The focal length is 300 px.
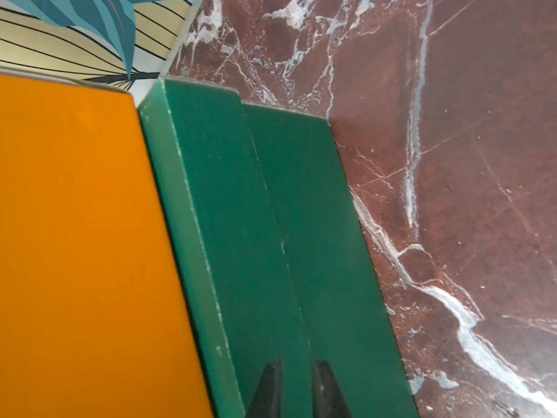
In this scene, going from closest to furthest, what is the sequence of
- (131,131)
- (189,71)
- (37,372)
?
(37,372), (131,131), (189,71)

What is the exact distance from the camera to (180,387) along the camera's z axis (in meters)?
0.11

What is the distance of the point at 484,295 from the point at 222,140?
151mm

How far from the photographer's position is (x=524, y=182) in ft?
0.44

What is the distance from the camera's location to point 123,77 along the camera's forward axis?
37.6 centimetres

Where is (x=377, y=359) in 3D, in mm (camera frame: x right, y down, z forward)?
(56, 79, 168)

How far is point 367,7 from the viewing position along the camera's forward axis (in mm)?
178

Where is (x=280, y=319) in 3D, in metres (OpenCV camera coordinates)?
(0.001, 0.042, 0.125)

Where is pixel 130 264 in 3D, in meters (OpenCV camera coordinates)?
(-0.054, 0.019, 0.114)

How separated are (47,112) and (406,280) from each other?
0.19 m

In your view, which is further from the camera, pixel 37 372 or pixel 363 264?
pixel 363 264

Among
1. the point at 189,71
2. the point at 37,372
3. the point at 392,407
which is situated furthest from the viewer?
the point at 189,71

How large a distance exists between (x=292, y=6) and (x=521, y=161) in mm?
174

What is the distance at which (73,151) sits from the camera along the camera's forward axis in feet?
0.37

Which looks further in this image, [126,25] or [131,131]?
[126,25]

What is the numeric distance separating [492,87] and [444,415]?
17.1cm

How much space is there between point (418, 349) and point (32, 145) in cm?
20.8

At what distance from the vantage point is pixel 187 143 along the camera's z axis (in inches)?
4.62

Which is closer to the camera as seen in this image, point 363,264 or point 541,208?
point 541,208

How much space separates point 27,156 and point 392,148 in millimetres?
169

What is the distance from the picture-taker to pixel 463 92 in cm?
14.8

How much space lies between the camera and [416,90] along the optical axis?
0.16 metres

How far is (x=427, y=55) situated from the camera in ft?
0.52
